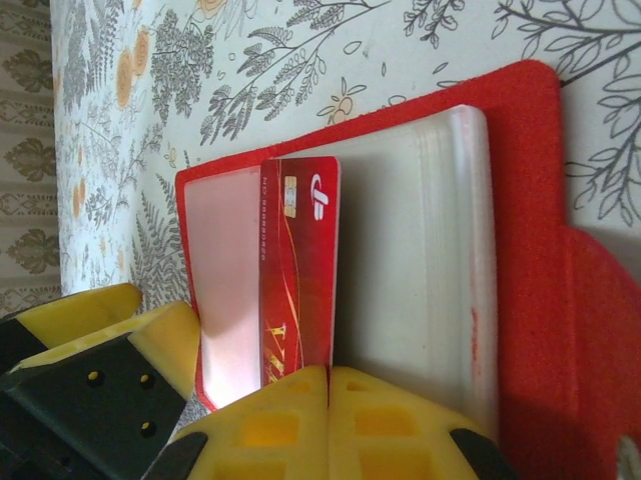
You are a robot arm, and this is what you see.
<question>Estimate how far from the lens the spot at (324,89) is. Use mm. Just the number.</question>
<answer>115</answer>
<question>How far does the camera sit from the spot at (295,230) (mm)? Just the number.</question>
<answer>100</answer>
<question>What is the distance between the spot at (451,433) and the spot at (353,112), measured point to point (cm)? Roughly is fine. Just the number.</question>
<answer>8</answer>
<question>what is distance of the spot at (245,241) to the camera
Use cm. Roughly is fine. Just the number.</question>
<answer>14</answer>
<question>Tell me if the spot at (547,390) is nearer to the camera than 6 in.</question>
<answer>yes</answer>
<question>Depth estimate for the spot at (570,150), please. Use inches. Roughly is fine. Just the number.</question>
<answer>3</answer>
